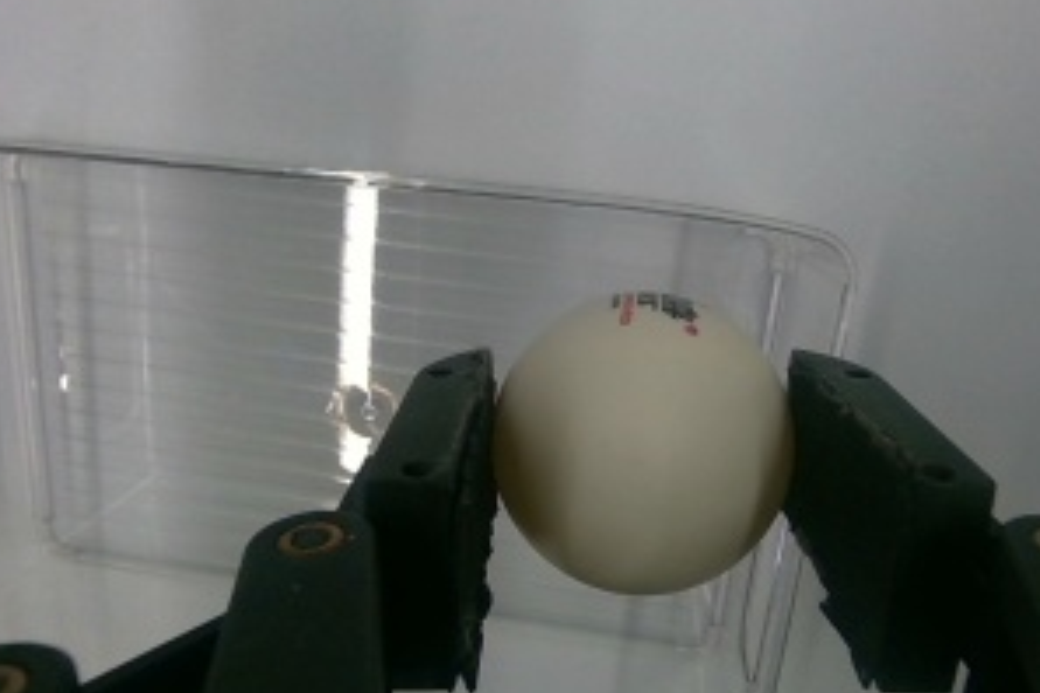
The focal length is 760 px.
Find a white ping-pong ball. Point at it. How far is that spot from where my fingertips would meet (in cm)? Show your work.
Where the fingertips would meet: pixel (639, 414), depth ~ 11.4 cm
White ping-pong ball: pixel (642, 418), depth ~ 7.5 cm
Forward = object depth - fingertip depth = 7.5 - 11.4 = -3.9 cm
Right of the fingertips ~ -0.3 cm
Down from the fingertips ~ -0.2 cm
Total distance = sqrt(forward**2 + right**2 + down**2) = sqrt((-3.9)**2 + (-0.3)**2 + (-0.2)**2) = 3.9 cm
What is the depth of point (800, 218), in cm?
23.5
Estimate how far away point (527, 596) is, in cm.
27.9
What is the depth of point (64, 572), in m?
0.30
